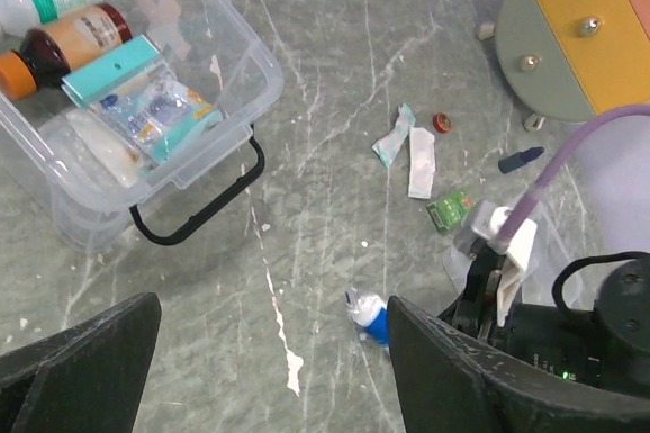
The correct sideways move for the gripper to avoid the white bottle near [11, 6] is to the right.
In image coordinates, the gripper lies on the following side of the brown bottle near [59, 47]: right.
